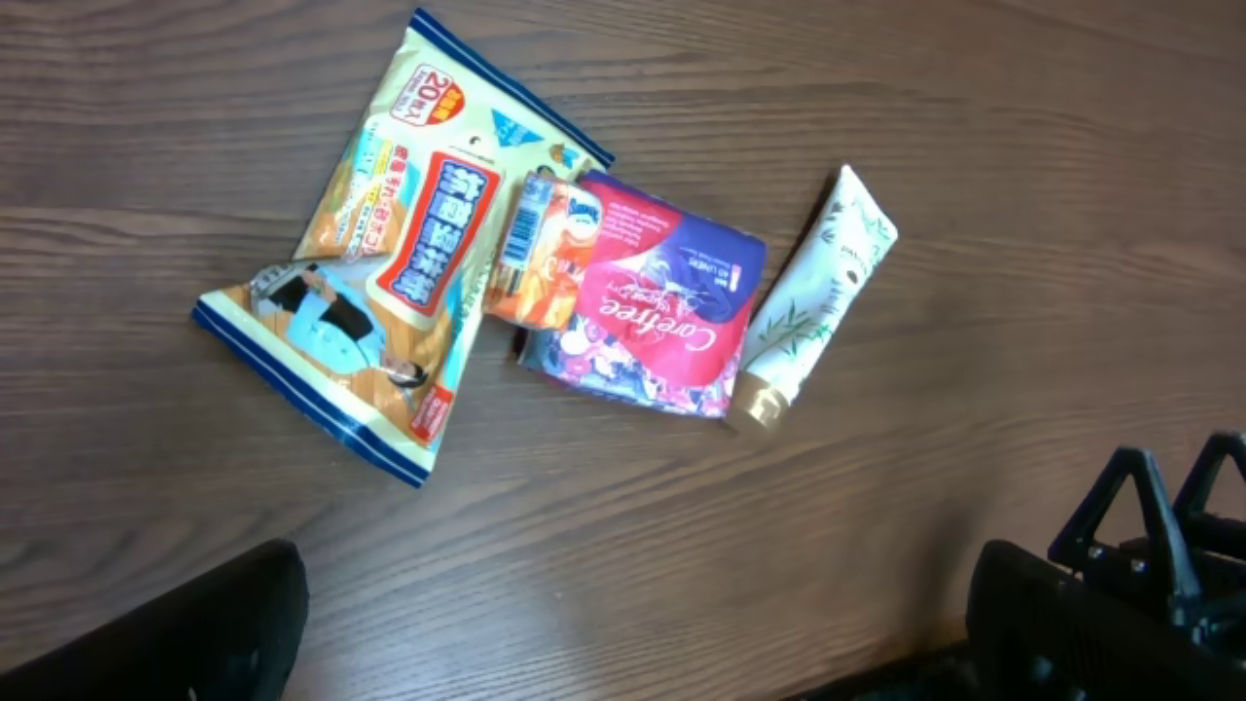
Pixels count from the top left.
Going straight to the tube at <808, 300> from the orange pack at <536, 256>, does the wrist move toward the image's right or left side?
right
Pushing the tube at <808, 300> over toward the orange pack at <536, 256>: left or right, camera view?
left
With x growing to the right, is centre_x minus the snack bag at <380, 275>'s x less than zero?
no
